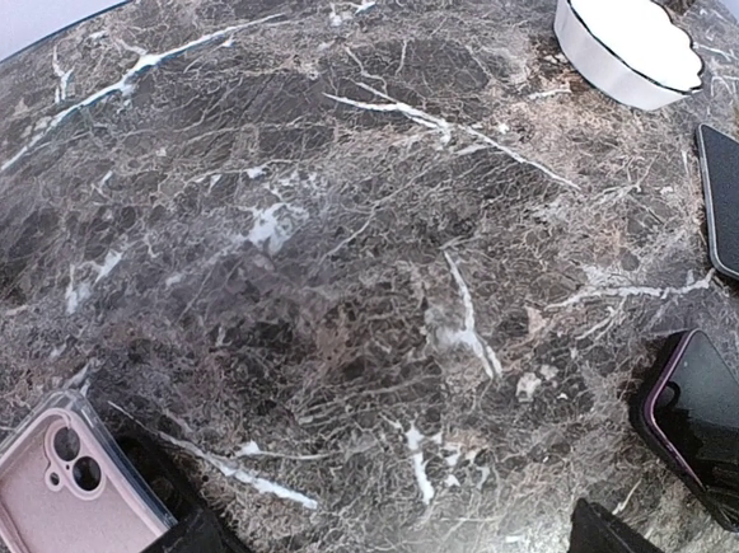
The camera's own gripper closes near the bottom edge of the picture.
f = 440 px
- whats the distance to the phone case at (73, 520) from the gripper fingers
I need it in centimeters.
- 16.1 cm
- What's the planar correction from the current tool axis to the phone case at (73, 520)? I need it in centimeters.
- left 14.5 cm, then down 6.1 cm
